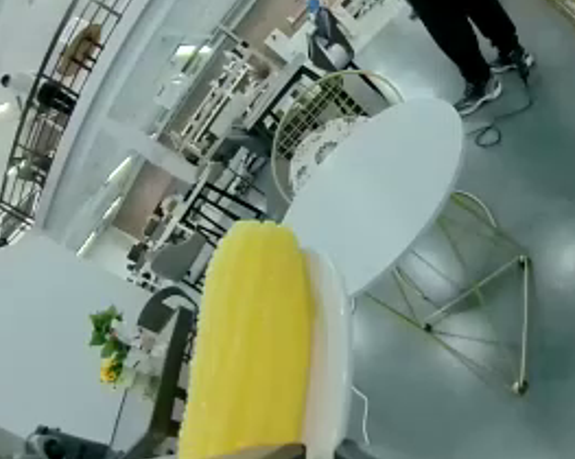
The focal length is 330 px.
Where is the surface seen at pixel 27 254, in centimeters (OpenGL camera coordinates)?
(-302.6, -18.6, -338.6)

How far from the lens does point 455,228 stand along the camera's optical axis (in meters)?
1.21

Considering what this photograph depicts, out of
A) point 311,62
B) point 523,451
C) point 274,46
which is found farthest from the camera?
point 274,46

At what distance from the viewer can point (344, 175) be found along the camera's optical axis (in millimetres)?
721

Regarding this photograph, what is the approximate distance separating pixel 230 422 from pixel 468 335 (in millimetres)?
1021

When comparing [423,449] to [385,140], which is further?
[423,449]

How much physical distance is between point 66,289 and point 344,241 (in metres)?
3.82

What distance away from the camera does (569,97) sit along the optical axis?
106.4cm

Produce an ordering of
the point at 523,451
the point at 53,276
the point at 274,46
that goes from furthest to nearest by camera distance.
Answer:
the point at 274,46 → the point at 53,276 → the point at 523,451

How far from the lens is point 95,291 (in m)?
3.56

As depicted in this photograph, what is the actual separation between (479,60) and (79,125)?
17.328 ft

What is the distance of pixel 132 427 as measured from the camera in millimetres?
1160

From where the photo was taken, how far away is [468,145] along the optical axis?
1.43 m

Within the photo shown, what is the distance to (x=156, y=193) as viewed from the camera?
5606mm

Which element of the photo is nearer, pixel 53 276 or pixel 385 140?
pixel 385 140

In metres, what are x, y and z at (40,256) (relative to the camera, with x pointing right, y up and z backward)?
(-2.930, -0.226, -3.505)

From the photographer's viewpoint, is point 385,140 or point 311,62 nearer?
point 385,140

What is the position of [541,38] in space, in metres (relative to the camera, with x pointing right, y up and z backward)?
(1.347, 1.126, -1.443)

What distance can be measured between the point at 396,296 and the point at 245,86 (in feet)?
14.93

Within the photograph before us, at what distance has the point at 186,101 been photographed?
5308mm

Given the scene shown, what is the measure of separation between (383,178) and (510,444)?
2.404 ft

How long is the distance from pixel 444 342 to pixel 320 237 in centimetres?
64.9

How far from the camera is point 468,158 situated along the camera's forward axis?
1.38m
